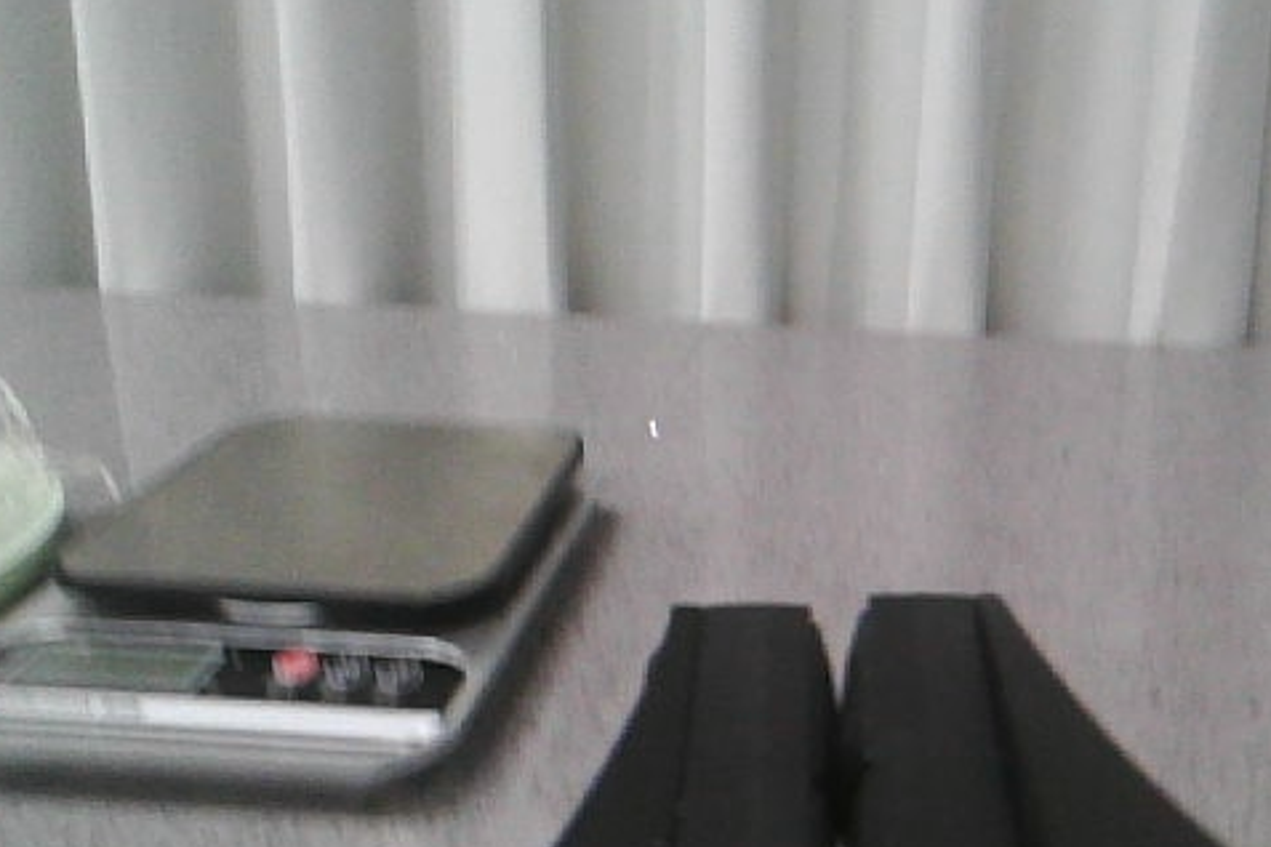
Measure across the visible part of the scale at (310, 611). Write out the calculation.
Actual size ≈ 15.3 cm
Edge pixels: (35, 589), (539, 612)
Size in the image = sqrt((539 - 35)^2 + (612 - 589)^2) = 505 px
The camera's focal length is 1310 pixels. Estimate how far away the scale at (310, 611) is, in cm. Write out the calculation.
Depth = focal length * actual size / size in the image = 1310 * 15.3 / 505 = 39.7 cm
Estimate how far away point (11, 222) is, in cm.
87.1
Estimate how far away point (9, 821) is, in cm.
33.0
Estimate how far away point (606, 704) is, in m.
0.388
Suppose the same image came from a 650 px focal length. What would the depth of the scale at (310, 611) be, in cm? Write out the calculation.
Depth = focal length * actual size / size in the image = 650 * 15.3 / 505 = 19.7 cm
